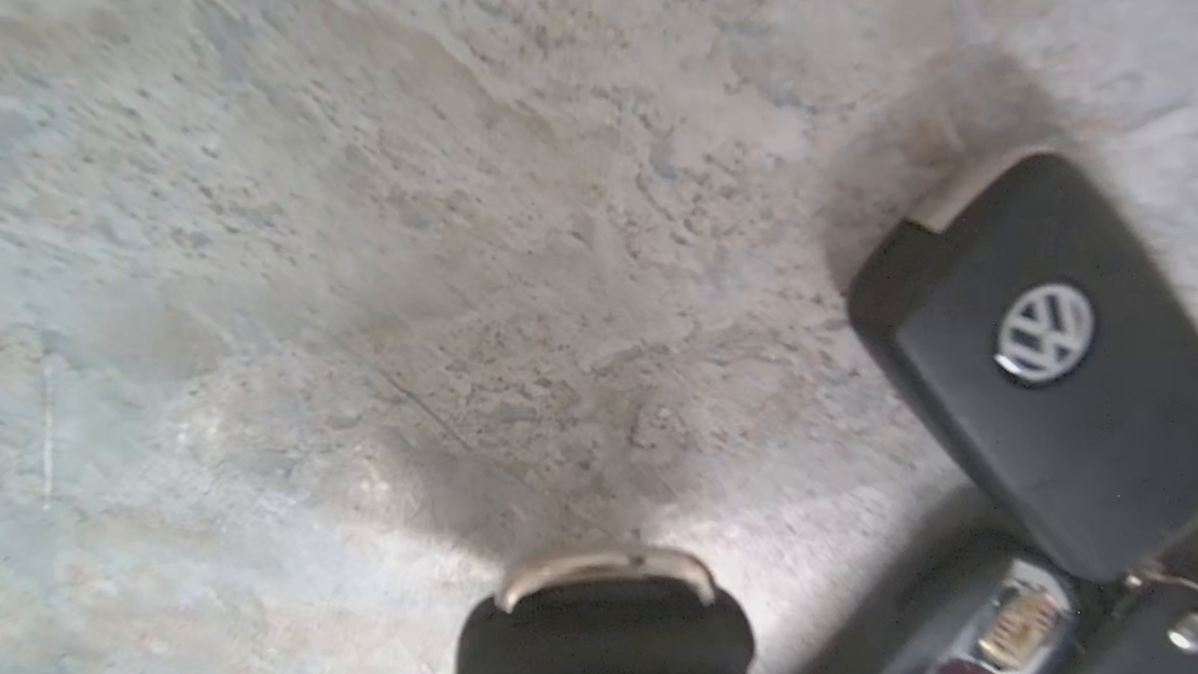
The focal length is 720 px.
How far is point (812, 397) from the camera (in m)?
0.109
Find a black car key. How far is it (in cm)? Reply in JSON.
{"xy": [1018, 315], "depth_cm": 9.0}
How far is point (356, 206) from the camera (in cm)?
9.4
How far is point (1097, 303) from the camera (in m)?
0.090
